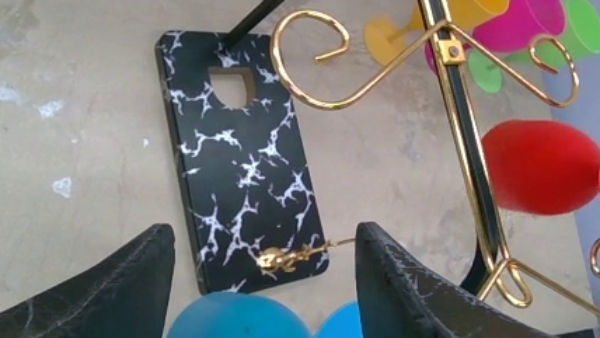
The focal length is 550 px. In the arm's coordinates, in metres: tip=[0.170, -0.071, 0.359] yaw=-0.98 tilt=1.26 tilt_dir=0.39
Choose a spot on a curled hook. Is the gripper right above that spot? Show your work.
Curled hook: pixel (506, 264)
Where the gripper would land: (42, 309)
Error right in the picture ≈ 0.195 m
Error up in the picture ≈ 0.016 m
Picture right, in the arm's axes = (cos(yaw), sin(yaw)) = (cos(-0.98), sin(-0.98)) = (0.557, -0.830)
Picture up, in the arm's axes = (-sin(yaw), cos(yaw)) = (0.830, 0.557)
Move = error right × picture right + error up × picture up = 0.195 × (0.557, -0.830) + 0.016 × (0.830, 0.557) = (0.122, -0.153) m
Goal = tip + move = (0.170, -0.071) + (0.122, -0.153) = (0.292, -0.224) m
Distance to move = √(0.122² + (-0.153)²) = 0.196 m
Lined up (within 0.02 m)? 0.196 ≥ 0.02, so no
